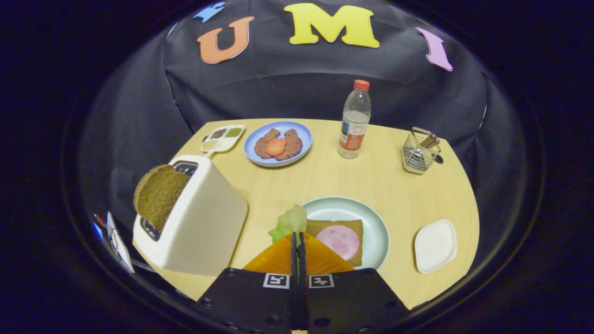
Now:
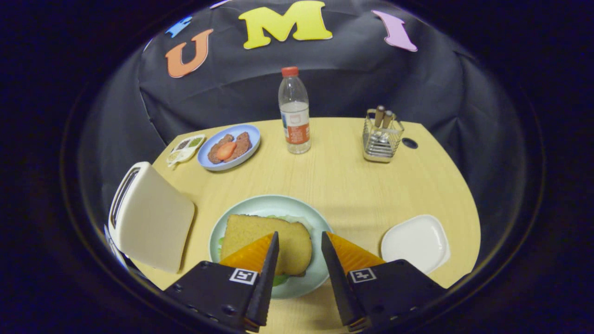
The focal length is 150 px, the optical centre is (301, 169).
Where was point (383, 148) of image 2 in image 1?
[419, 162]
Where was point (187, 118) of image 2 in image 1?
[219, 105]
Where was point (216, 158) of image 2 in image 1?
[266, 153]
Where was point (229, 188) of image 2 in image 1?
[285, 186]
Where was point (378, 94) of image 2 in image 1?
[412, 106]
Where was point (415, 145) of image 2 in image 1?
[441, 161]
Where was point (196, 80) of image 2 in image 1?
[234, 69]
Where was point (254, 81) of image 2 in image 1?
[299, 78]
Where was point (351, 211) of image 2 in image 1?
[395, 213]
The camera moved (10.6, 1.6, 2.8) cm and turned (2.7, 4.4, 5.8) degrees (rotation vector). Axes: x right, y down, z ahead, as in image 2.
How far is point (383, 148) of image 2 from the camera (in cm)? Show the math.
Match in image 1: (419, 162)
Lens distortion: too large to triangulate
Depth: about 31.8 cm
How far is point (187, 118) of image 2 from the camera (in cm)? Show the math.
Match in image 1: (219, 105)
Lens distortion: too large to triangulate
Depth: about 59.2 cm
